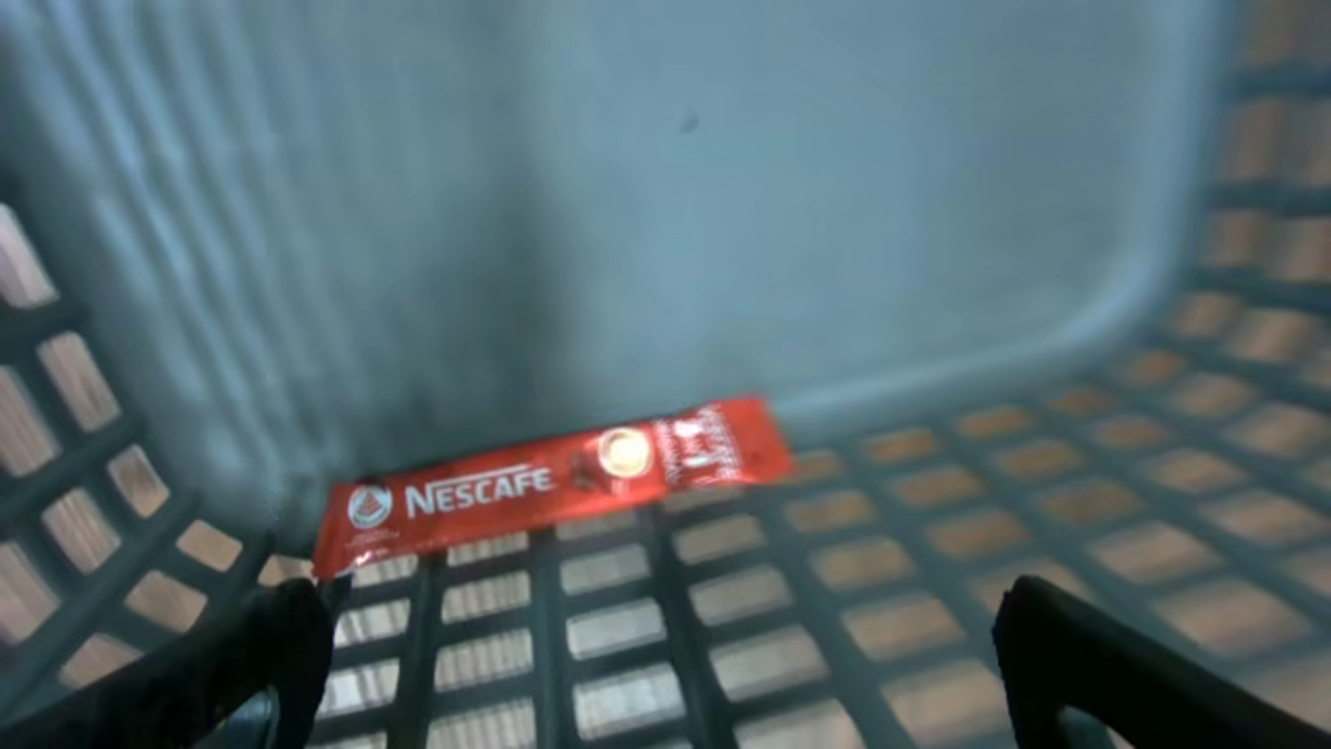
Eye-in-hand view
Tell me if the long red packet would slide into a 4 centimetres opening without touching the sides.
Yes
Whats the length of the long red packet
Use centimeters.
Approximately 15.3 centimetres
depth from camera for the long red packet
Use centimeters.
Approximately 21.9 centimetres
